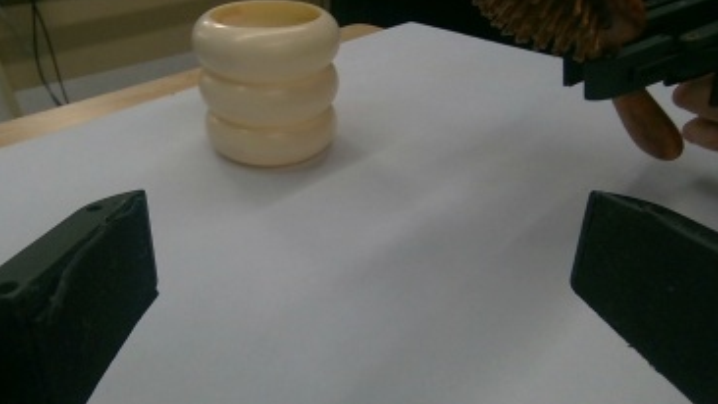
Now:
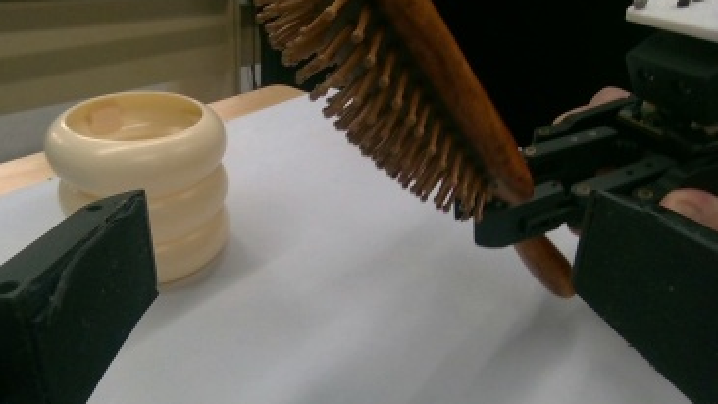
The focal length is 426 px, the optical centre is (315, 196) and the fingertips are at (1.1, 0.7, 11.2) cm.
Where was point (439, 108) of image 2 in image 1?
out of view
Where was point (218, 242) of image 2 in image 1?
[327, 137]
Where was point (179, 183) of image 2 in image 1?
[299, 71]
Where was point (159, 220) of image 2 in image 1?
[279, 106]
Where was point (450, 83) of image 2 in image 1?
out of view
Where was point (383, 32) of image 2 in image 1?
out of view
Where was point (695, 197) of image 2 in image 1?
out of view
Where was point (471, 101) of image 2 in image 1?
out of view
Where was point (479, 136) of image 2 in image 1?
out of view
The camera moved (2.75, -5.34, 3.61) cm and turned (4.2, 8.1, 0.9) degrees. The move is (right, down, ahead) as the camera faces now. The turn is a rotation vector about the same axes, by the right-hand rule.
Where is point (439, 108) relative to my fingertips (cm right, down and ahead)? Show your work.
In image 1: out of view, so can't triangulate
Estimated depth ≈ 13.5 cm
Right of the camera = (x - centre x) × depth / focal length = (439 - 315) × 13.5 / 426 = 3.9 cm
Down from the camera = (y - centre y) × depth / focal length = (108 - 196) × 13.5 / 426 = -2.8 cm
From the fingertips = (right, down, depth) - fingertips = (3.9, -2.8, 13.5) - (1.1, 0.7, 11.2) = (2.8, -3.5, 2.3) cm
If I closed now, would that point be between the fingertips? no
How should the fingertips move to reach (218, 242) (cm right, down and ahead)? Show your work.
In image 1: (327, 137)
Lens distortion: small
Corrected for the turn = (327, 137) rotated by (-4.2, -8.1, -0.9) degrees = (266, 169)
Shift in y = 169 - 242 = -73 px
Pixels from centre = 169 - 196 = -27 px
Depth = (focal length × move down - pixels from centre × move ahead) / shift = (426 × (-5.34) - (-27) × 3.61) / (-73) = (-2274.84 - (-97.47)) / (-73) = -2177.37 / (-73) = 29.8 cm
Right of the camera = (x - centre x) × depth / focal length = (218 - 315) × 29.8 / 426 = -6.8 cm
Down from the camera = (y - centre y) × depth / focal length = (242 - 196) × 29.8 / 426 = 3.2 cm
From the fingertips = (right, down, depth) - fingertips = (-6.8, 3.2, 29.8) - (1.1, 0.7, 11.2) = (-7.9, 2.5, 18.6) cm
If I closed now, would that point be between the fingertips? no
